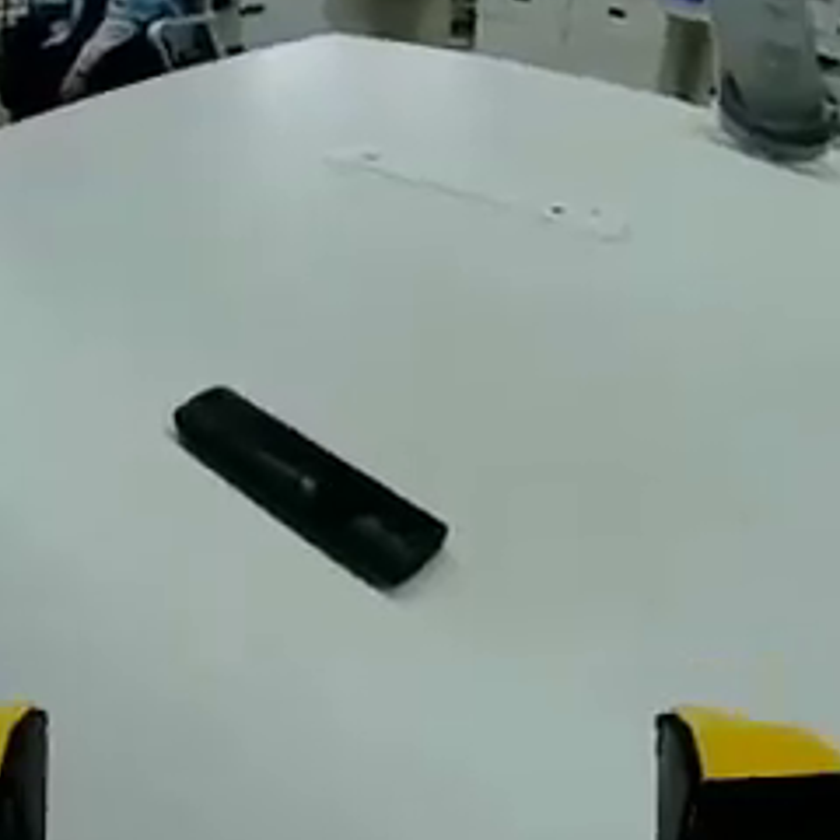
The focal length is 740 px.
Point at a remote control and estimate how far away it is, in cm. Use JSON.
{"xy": [309, 488], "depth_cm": 32.5}
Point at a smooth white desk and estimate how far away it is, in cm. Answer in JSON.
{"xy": [638, 386], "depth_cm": 40.8}
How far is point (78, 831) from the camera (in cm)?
20.5
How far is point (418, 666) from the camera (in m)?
0.27
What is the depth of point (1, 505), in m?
0.33
